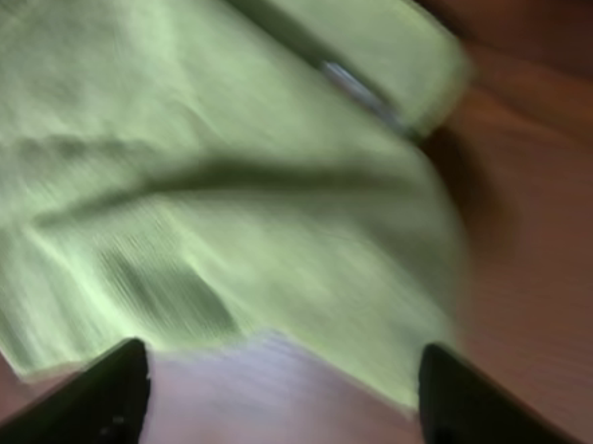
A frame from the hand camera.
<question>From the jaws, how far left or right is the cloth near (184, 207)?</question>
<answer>Maybe 1.7 in left.</answer>
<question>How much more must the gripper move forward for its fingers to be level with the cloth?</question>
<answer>I'd say 4.1 in.</answer>
